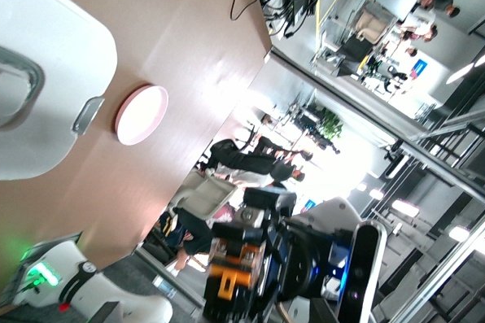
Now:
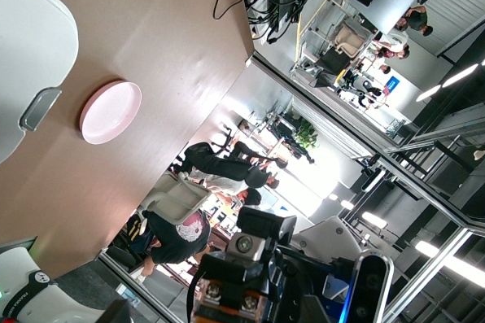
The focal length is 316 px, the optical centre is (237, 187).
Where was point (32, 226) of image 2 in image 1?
[78, 222]
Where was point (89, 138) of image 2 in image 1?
[123, 140]
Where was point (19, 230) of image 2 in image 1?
[68, 226]
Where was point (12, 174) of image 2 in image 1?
[61, 175]
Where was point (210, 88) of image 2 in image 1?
[231, 85]
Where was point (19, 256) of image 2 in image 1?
[68, 249]
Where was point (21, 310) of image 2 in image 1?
[74, 296]
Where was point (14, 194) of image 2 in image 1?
[62, 193]
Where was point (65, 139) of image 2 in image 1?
[103, 142]
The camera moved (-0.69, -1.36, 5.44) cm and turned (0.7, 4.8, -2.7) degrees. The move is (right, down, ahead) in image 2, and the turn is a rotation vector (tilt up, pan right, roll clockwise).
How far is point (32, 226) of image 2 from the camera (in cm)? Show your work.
In image 1: (78, 222)
Lens distortion: small
Without the rotation = (78, 222) rotated by (-0.7, -4.8, 2.7) degrees = (41, 219)
Disparity in x = 41 - 32 = 9 px, too small to triangulate
Estimated depth ≈ 86.3 cm
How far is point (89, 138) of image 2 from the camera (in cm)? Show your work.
In image 1: (123, 140)
Lens distortion: small
Without the rotation = (123, 140) rotated by (-0.7, -4.8, 2.7) degrees = (95, 136)
Disparity in x = 95 - 89 = 6 px, too small to triangulate
Estimated depth ≈ 78.7 cm
